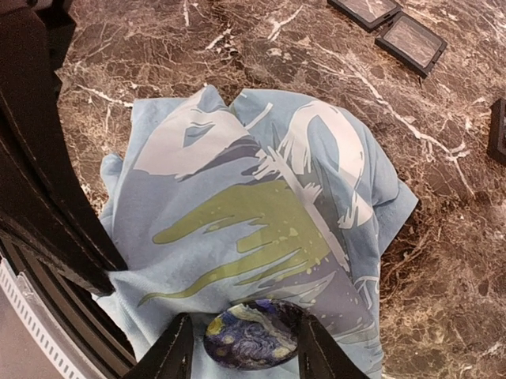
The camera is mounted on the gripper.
Estimate how far the garment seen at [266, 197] sits to the left or right of the gripper tips. In centimetres, please. Reply in plain English. -> The left-right offset of the garment with respect to the end effector is 0.8 cm to the right.
How far in front of the end effector tip, along its axis, is the garment, in centimetres? Reply in plain English. -> The axial distance from the jaws to the garment is 3.9 cm.
